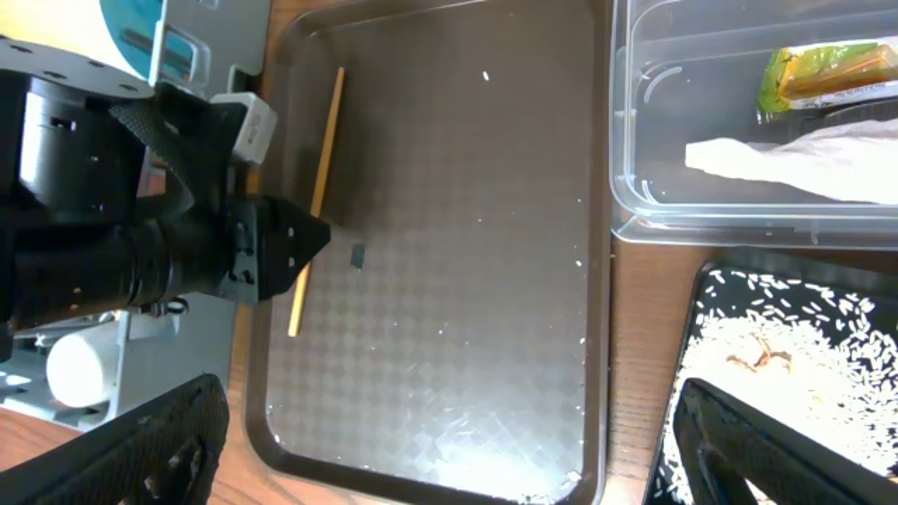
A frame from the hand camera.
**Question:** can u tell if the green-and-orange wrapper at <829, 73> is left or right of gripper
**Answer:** Going by the photo, right.

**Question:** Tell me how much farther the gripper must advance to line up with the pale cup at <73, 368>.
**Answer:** 20.3 centimeters more.

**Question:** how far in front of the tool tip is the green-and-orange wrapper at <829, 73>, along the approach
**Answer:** Close to 20.1 centimeters.

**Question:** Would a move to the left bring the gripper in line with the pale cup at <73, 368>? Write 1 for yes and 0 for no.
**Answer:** 1

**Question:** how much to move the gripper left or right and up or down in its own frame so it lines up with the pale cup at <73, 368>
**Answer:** Go 28.6 centimeters left and 15.4 centimeters down.

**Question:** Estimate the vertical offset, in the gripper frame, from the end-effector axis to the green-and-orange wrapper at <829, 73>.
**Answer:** You'd move 5.6 centimeters up.

